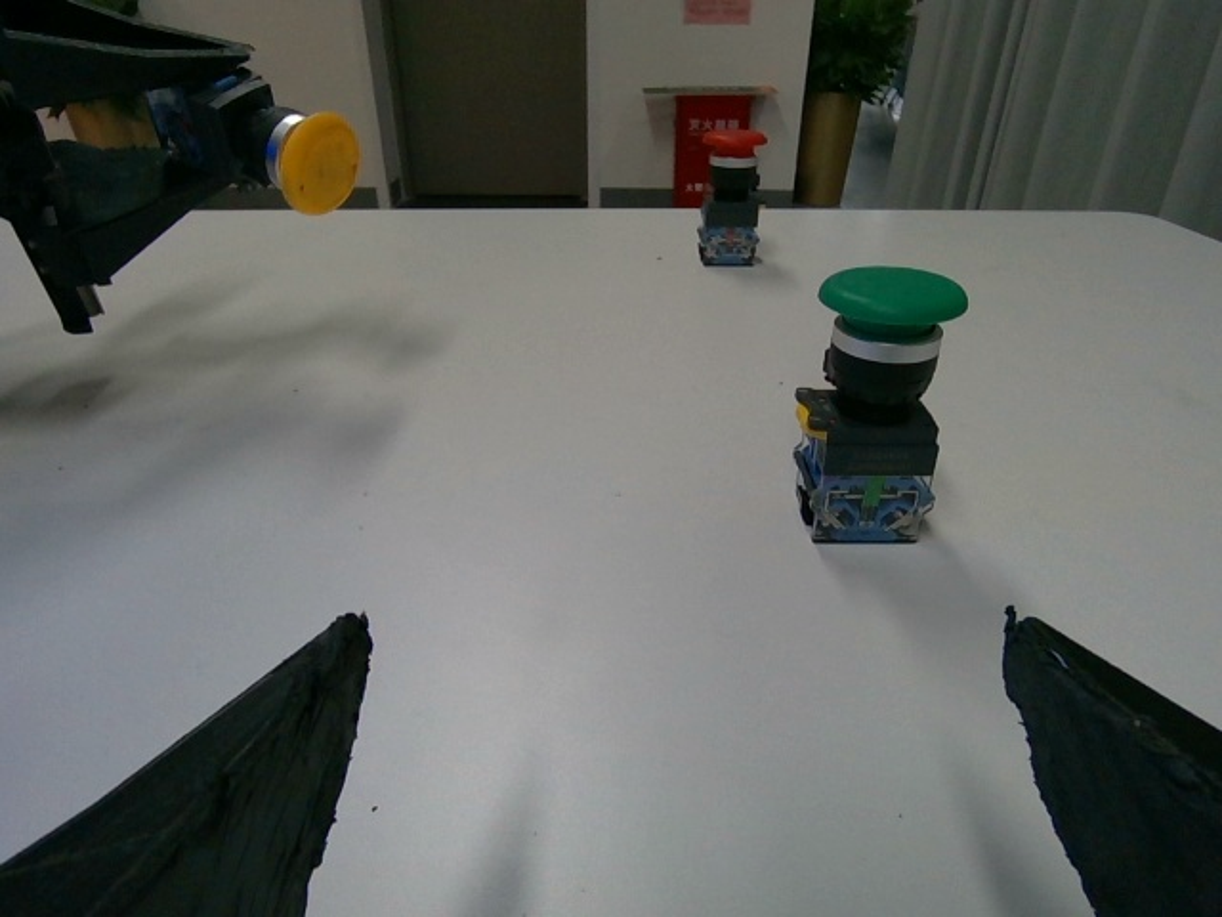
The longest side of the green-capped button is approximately 4 centimetres.
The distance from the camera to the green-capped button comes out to 20 centimetres.
